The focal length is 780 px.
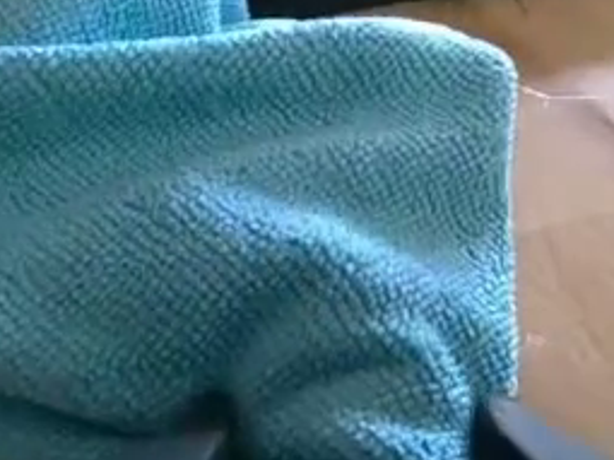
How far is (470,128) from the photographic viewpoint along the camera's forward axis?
119 millimetres

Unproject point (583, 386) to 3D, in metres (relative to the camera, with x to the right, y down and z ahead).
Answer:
(0.043, 0.025, 0.120)

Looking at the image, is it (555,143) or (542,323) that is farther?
(555,143)

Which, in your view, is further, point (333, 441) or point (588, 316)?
point (588, 316)

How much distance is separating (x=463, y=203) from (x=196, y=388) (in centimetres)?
4.8

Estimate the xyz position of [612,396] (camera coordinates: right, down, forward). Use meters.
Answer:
(0.047, 0.026, 0.119)

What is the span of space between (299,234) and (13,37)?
0.064 meters

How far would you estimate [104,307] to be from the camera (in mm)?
103

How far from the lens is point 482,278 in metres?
0.112

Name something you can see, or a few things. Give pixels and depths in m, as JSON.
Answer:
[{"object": "microfiber cloth", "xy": [30, 230], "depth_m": 0.109}]

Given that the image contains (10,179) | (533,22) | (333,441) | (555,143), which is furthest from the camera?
(533,22)

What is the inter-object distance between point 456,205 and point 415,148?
0.010m

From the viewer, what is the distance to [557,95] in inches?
7.35

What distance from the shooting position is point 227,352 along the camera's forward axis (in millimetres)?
103

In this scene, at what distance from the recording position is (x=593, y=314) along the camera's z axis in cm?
13.2

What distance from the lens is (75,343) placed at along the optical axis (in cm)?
10.3

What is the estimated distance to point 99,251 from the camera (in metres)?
0.103

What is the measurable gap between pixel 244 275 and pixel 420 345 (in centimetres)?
2.4
